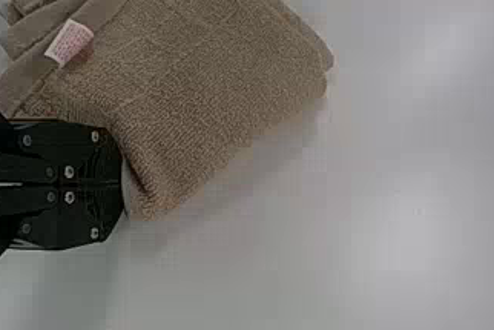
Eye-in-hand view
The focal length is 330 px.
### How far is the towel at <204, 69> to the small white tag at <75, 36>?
The 3D distance between the towel at <204, 69> and the small white tag at <75, 36> comes to 3.2 inches.

